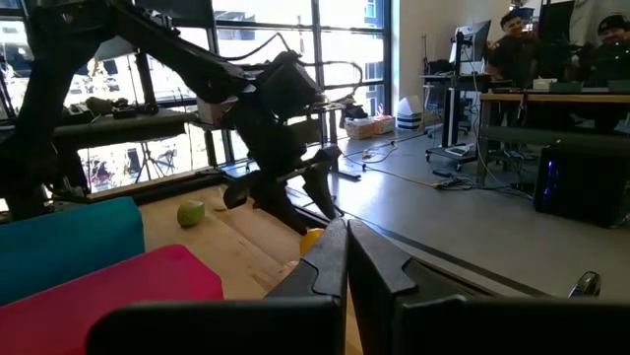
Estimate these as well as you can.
[request] Range to the point at x=398, y=120, in m? Just the number.
[reply] 4.84
[request] Would you say the point at x=539, y=134 sits under 4 metres away from the camera? Return a boolean.
[reply] true
[request] Which of the point at x=69, y=148 and the point at x=451, y=103 is the camera farther from?
[reply] point at x=451, y=103
[request] How far is the point at x=461, y=235 from me, looking through this camera, in m? Just the number.
[reply] 2.16
[request] delta depth the point at x=417, y=55 vs the point at x=606, y=92, in m? Just the number.
[reply] 2.46
